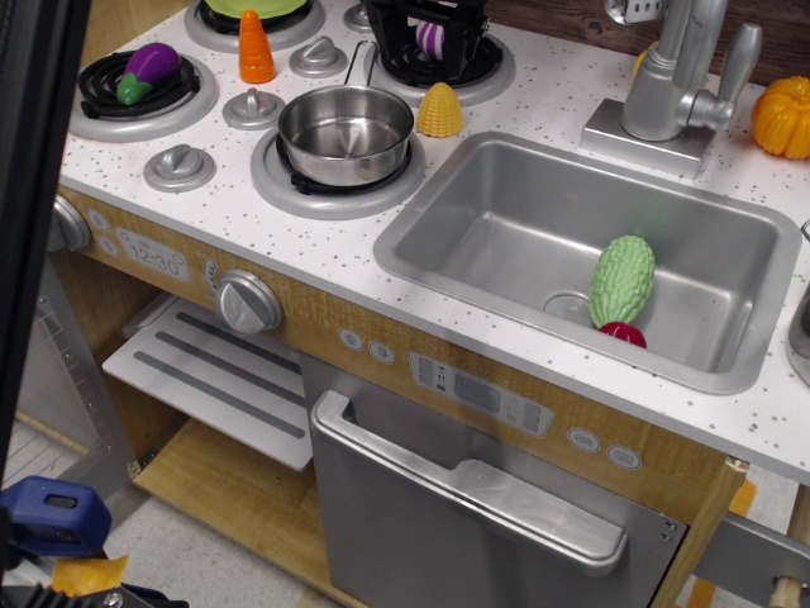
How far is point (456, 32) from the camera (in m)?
0.536
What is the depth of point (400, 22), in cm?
58.9
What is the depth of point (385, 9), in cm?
56.0
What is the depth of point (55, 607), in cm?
27.0
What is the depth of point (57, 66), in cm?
21.0
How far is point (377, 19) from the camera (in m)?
0.566
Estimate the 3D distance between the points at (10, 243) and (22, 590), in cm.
14.1
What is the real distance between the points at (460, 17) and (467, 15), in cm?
0.6
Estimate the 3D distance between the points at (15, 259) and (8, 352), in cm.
2.6
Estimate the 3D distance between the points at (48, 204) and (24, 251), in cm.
1.5
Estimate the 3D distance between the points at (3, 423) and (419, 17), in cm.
43.4
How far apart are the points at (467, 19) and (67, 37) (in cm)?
36.9
